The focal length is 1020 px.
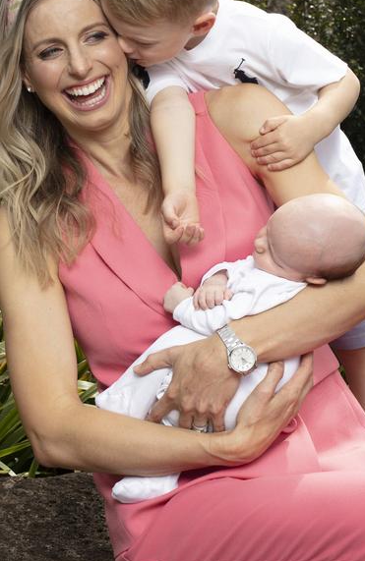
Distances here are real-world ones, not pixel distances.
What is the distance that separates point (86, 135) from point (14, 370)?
64 cm

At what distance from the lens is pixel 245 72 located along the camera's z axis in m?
2.58

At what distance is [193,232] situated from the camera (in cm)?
235

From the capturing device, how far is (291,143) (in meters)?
2.41

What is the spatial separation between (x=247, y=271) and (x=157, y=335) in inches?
11.7

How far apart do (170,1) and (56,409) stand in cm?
98

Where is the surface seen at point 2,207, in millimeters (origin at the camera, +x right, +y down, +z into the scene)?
(-447, -181, 2531)

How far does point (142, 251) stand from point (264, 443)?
24.4 inches

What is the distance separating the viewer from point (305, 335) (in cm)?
222

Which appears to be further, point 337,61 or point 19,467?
point 19,467

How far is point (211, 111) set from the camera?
261 cm

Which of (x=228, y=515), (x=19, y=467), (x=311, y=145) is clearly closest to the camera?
(x=228, y=515)

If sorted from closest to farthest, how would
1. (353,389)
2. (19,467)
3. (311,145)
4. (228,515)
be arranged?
(228,515), (311,145), (353,389), (19,467)

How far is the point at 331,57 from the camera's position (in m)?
2.59

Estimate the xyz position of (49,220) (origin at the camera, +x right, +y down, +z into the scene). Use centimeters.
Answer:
(-33, -15, 250)

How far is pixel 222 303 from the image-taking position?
227cm

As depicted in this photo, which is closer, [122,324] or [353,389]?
[122,324]

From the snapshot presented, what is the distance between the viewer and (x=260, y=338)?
7.20 ft

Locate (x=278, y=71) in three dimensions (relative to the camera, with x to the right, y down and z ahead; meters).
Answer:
(0.24, -0.53, 2.55)

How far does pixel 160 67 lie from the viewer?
261cm

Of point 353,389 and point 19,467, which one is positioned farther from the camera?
point 19,467

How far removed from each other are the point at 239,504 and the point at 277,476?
0.33ft

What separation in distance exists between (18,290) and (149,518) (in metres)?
0.62
